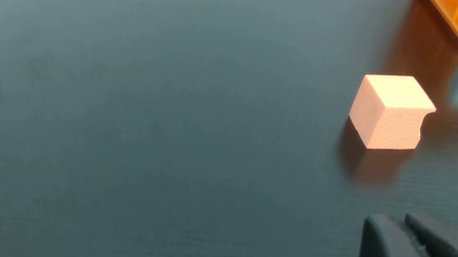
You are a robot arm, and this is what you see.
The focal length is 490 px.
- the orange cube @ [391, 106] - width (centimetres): 5.2
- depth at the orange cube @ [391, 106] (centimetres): 31.8
